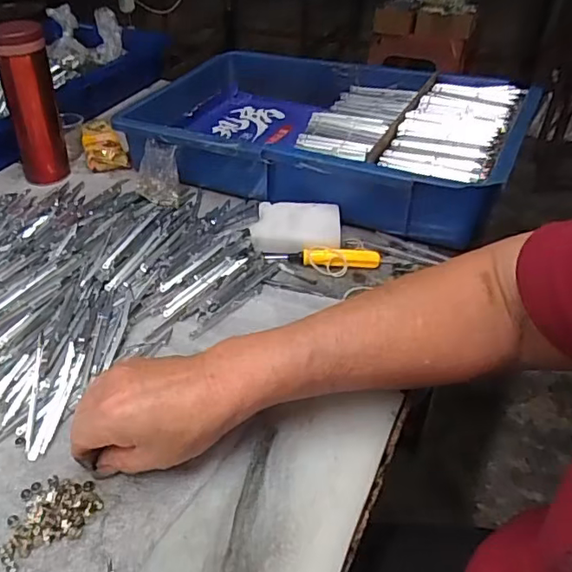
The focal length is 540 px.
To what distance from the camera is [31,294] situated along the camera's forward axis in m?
0.420

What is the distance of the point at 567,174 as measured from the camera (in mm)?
1747

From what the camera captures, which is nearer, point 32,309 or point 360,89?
point 32,309

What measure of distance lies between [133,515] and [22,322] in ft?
0.581

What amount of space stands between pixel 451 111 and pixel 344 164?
176 millimetres

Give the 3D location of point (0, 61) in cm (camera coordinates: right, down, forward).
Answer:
(-30.7, -24.4, 52.3)

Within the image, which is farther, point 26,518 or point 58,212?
point 58,212

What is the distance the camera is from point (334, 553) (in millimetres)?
321

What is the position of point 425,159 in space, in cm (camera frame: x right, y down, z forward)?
(12.7, -12.3, 53.7)

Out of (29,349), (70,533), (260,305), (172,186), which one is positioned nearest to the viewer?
(70,533)

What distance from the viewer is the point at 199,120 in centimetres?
73.1

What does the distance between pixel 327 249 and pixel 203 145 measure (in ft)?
0.590

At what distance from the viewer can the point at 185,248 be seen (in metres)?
0.500

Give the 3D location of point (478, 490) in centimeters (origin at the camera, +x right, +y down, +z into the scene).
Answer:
(31.8, 34.6, 104.2)

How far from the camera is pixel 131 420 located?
0.302m

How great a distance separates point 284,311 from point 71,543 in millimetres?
241

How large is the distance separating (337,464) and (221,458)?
0.072 metres

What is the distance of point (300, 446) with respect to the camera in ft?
1.205

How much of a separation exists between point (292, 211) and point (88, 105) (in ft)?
1.357

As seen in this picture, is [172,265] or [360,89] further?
[360,89]

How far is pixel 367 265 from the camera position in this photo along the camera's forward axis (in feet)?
1.692

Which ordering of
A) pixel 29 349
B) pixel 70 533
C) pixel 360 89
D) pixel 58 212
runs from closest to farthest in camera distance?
pixel 70 533 < pixel 29 349 < pixel 58 212 < pixel 360 89

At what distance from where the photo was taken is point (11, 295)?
1.378 feet
